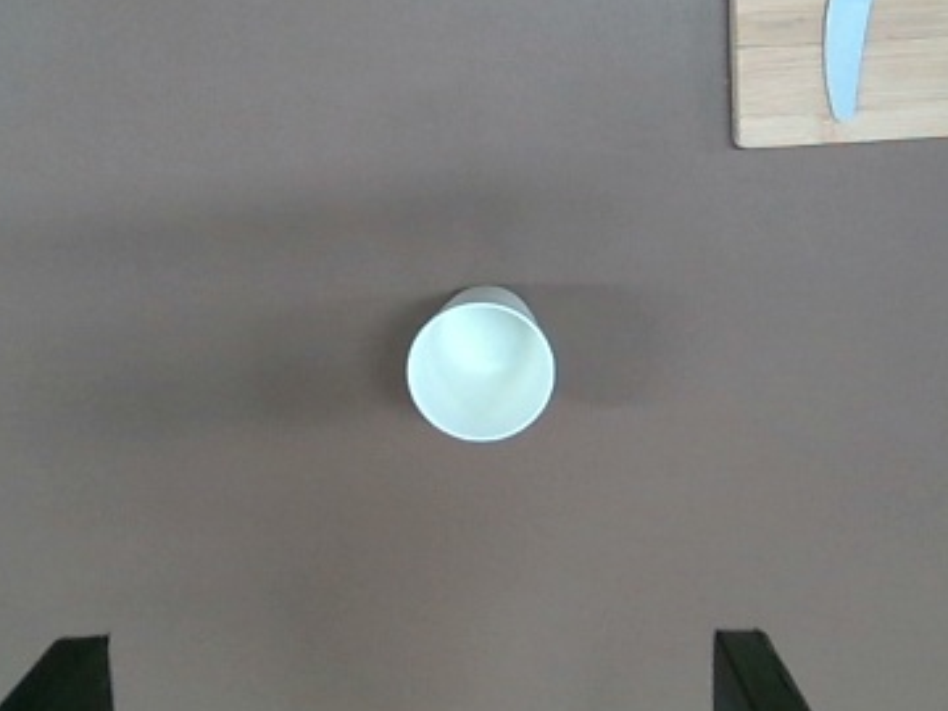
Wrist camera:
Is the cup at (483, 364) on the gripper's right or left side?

right

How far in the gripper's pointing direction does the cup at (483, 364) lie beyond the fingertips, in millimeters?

403 mm

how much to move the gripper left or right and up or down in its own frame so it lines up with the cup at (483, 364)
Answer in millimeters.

right by 16 mm, then down by 35 mm

